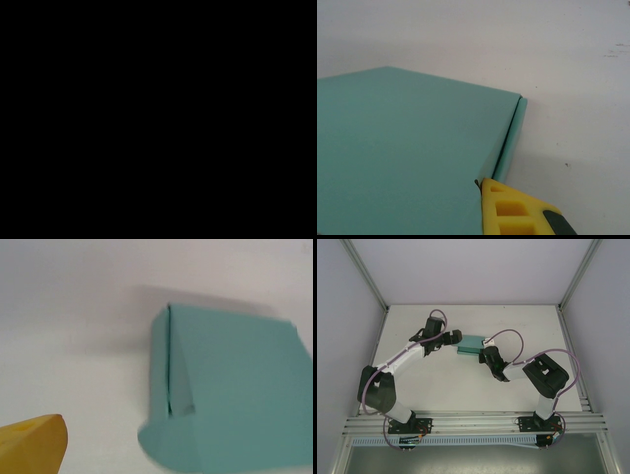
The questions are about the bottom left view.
I need to center on the small flat teal-green paper box at column 239, row 391. Shift left or right?

right

tcp to the small flat teal-green paper box at column 239, row 391 along the approach axis, how far
Roughly is fine.

8 cm

